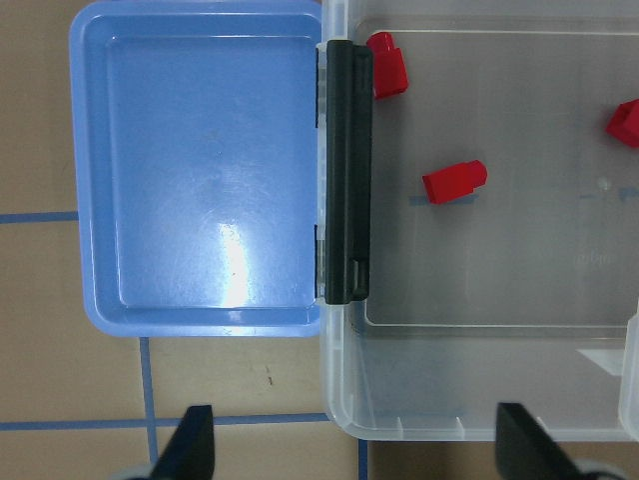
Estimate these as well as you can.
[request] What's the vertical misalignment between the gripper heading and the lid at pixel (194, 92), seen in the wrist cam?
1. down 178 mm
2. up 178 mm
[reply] 2
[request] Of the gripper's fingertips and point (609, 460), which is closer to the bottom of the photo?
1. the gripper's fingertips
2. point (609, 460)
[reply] 2
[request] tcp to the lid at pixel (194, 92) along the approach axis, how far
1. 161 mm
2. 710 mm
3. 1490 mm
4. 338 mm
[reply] 4
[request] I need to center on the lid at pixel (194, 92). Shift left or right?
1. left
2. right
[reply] 1
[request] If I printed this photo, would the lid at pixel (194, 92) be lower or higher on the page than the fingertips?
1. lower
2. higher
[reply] 2
